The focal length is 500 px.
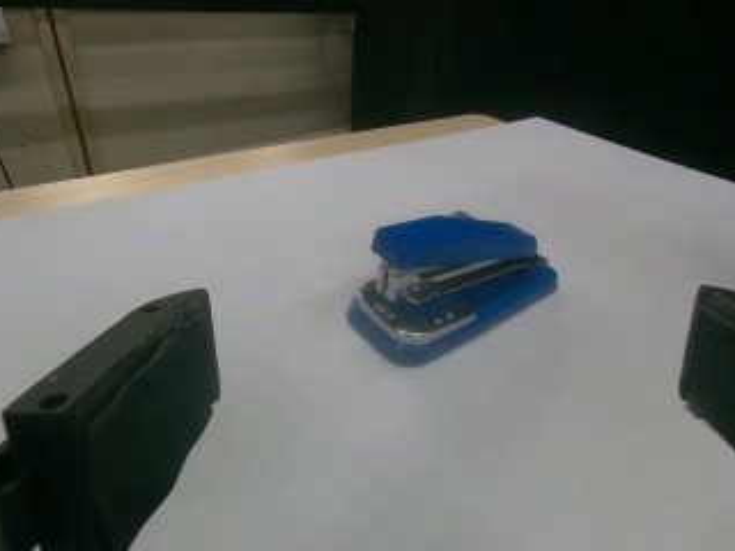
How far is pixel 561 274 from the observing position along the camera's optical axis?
33.1 cm

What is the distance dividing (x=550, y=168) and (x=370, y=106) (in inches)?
44.83

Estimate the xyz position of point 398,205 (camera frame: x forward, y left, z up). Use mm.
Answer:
(405, -26, 57)

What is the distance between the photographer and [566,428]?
0.723 ft

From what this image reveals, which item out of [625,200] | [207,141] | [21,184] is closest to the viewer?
[625,200]

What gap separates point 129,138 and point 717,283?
1463 mm

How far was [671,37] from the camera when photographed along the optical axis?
2.640 feet

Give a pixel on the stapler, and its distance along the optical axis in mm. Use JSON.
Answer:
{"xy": [451, 283], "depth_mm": 267}

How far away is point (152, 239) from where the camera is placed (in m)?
0.333

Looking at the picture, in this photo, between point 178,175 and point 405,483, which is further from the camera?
point 178,175

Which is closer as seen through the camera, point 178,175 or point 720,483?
point 720,483

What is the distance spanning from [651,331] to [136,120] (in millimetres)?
1456

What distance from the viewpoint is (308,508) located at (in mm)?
183

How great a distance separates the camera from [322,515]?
0.595 ft

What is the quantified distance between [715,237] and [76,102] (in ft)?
4.654

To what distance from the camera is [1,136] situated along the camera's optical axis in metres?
1.222

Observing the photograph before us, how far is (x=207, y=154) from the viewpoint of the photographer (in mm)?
1590

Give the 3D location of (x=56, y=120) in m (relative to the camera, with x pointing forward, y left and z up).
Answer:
(1.284, 0.773, 0.387)
